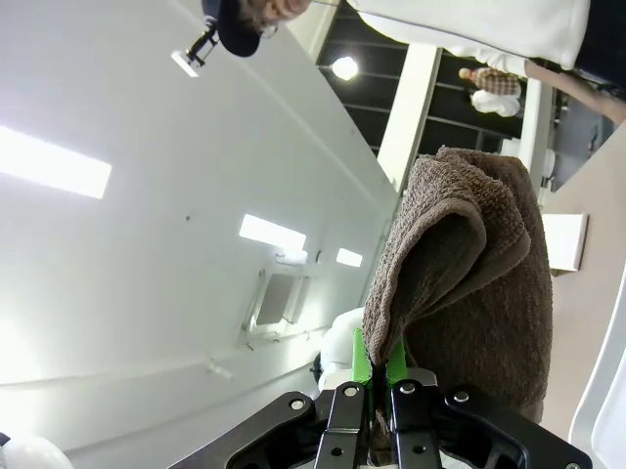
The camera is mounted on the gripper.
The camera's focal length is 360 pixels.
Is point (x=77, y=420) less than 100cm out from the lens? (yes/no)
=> No
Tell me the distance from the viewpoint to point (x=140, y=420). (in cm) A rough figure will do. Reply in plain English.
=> The estimated depth of point (x=140, y=420) from the camera is 209cm.
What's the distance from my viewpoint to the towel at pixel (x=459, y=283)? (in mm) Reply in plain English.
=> The camera is separated from the towel at pixel (x=459, y=283) by 123mm.
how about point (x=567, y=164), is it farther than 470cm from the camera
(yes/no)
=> No
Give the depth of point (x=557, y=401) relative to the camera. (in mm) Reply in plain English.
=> The camera is separated from point (x=557, y=401) by 393mm.
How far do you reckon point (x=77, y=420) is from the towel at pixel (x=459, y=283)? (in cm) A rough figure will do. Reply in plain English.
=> The distance of point (x=77, y=420) from the towel at pixel (x=459, y=283) is about 229cm.
